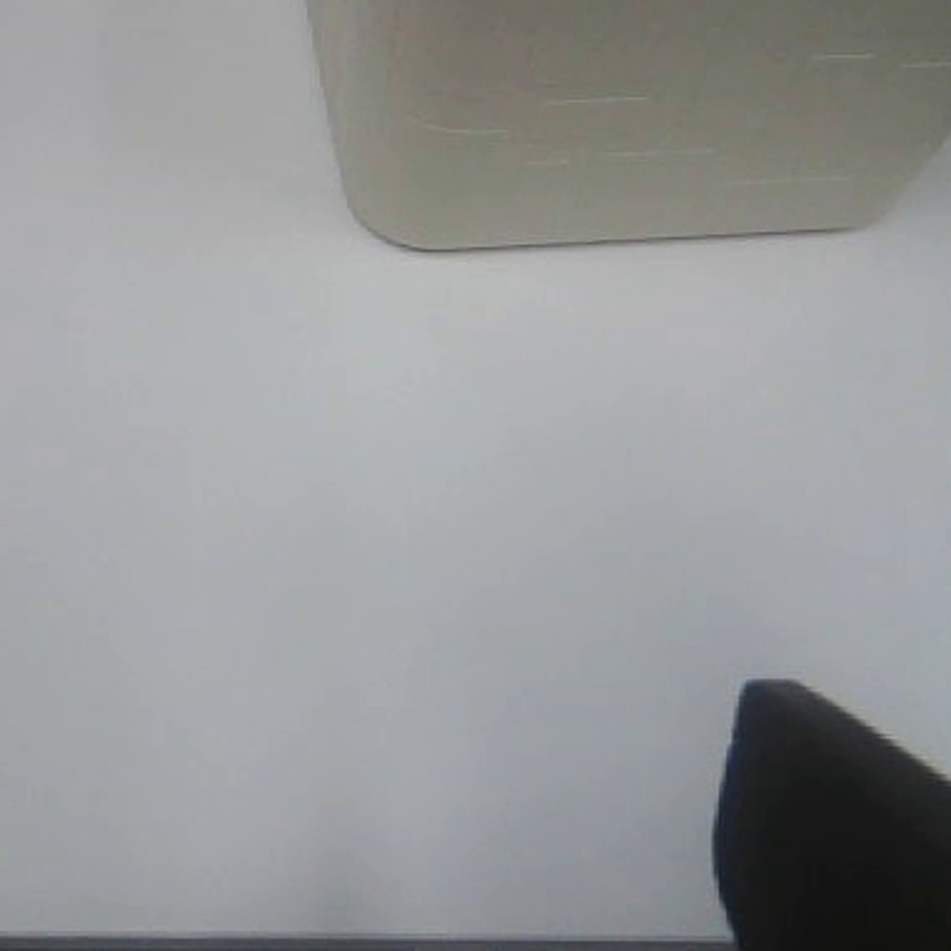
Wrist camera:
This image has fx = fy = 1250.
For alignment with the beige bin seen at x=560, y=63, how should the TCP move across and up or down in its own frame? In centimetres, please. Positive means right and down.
[+7.9, -4.5]
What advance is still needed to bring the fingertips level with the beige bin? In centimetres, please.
27.7
